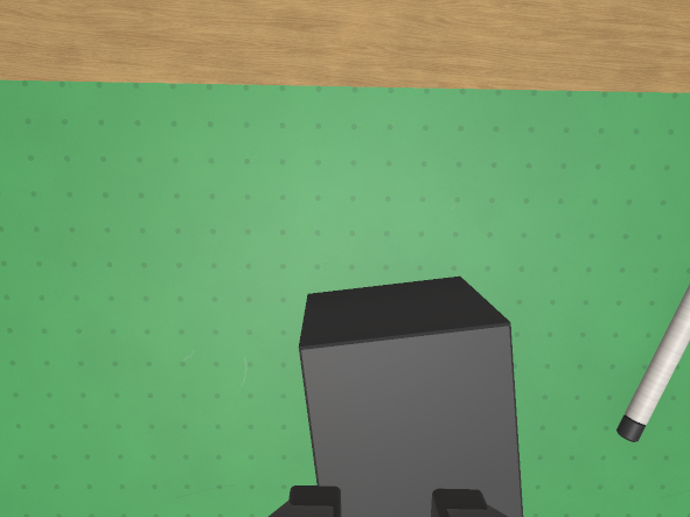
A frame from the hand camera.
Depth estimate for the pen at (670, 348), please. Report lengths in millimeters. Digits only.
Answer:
244
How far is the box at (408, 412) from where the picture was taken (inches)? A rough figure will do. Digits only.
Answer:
7
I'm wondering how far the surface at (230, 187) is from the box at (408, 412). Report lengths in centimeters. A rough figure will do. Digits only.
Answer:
12
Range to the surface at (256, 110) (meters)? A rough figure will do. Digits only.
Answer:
0.23
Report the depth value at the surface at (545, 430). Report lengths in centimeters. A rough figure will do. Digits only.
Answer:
26
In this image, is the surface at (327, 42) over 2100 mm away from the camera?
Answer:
No
